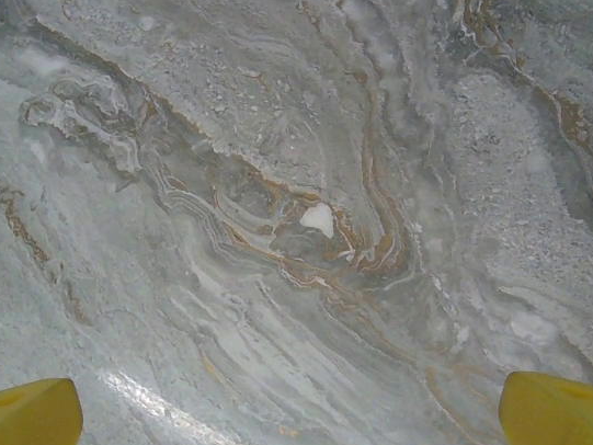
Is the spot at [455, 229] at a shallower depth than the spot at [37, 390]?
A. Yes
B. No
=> B.
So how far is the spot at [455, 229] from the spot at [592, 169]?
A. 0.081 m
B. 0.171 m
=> A.
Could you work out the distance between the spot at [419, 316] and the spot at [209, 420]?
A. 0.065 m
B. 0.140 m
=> B.
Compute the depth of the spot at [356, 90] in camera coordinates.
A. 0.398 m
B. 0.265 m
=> B.
